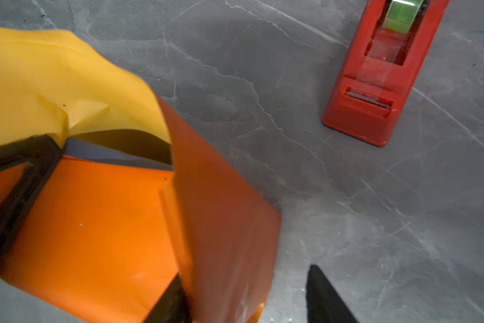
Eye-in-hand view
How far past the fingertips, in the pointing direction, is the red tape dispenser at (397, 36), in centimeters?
Around 14.6 cm.
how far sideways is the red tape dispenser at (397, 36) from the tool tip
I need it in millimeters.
122 mm right.
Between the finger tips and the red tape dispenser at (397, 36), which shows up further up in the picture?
The red tape dispenser at (397, 36).
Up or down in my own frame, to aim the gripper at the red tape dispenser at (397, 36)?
Up.
